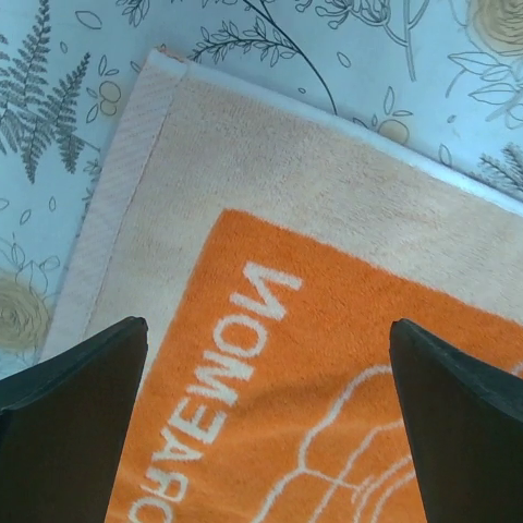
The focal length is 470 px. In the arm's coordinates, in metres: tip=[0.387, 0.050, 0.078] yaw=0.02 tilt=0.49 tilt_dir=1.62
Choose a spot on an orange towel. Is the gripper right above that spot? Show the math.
Orange towel: pixel (291, 240)
Where the gripper would land: (272, 252)
Error right in the picture: about 0.008 m
Error up in the picture: about 0.007 m
Picture right, in the arm's axes = (cos(yaw), sin(yaw)) = (cos(0.02), sin(0.02)) = (1.000, 0.020)
Picture up, in the arm's axes = (-sin(yaw), cos(yaw)) = (-0.020, 1.000)
Move = error right * picture right + error up * picture up = 0.008 * (1.000, 0.020) + 0.007 * (-0.020, 1.000) = (0.008, 0.007) m
Goal = tip + move = (0.387, 0.050) + (0.008, 0.007) = (0.395, 0.057) m
Length of the move = sqrt(0.008^2 + 0.007^2) = 0.011 m
Lined up (within 0.02 m)? 0.011 < 0.02, so yes
